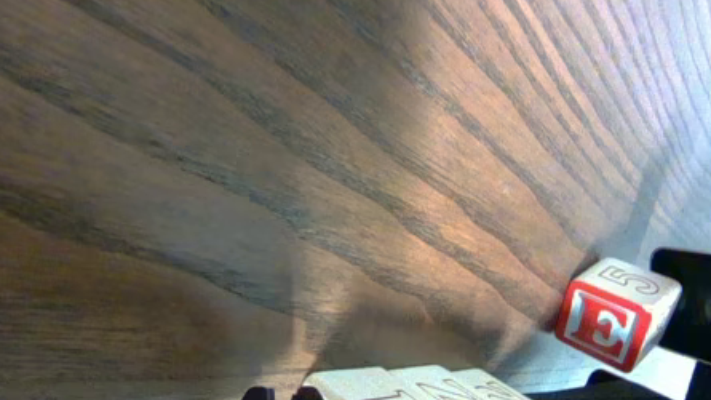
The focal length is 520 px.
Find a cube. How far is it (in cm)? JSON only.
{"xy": [620, 300], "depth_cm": 19.6}
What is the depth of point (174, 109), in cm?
7.4
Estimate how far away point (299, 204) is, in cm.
9.7
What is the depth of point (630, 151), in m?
0.203
